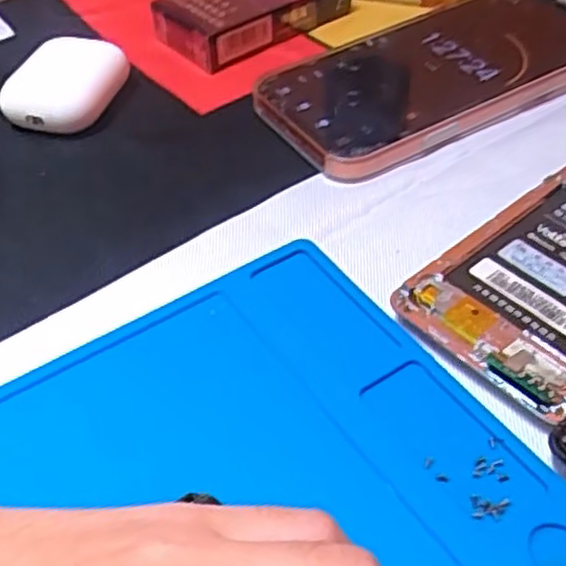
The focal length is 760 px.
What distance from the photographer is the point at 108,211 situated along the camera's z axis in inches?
12.20

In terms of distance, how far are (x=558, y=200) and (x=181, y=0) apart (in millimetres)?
221

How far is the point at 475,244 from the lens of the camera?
0.908 feet

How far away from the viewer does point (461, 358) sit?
246mm

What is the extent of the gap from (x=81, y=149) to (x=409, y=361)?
18.6 centimetres

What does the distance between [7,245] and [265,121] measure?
12.8 centimetres

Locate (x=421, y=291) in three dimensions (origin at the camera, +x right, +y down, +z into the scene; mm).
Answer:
(48, 3, 262)

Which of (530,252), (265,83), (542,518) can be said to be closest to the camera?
(542,518)

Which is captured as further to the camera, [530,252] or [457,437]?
[530,252]

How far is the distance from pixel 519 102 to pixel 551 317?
137mm

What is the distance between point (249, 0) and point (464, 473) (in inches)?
11.01

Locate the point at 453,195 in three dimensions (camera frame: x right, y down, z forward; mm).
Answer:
(70, -36, 313)

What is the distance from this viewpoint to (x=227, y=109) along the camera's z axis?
14.42 inches

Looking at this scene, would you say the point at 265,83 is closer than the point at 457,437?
No

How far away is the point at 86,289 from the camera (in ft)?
0.919

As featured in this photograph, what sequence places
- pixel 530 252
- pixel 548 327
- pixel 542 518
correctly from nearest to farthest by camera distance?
pixel 542 518 < pixel 548 327 < pixel 530 252

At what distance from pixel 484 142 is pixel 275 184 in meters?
0.098

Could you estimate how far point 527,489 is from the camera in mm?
219

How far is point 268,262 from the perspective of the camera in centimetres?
28.5

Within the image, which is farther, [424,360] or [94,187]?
[94,187]

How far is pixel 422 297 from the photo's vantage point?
10.28 inches

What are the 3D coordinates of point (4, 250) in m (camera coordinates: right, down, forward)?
(-0.108, -0.013, 0.296)

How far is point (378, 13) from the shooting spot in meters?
0.434
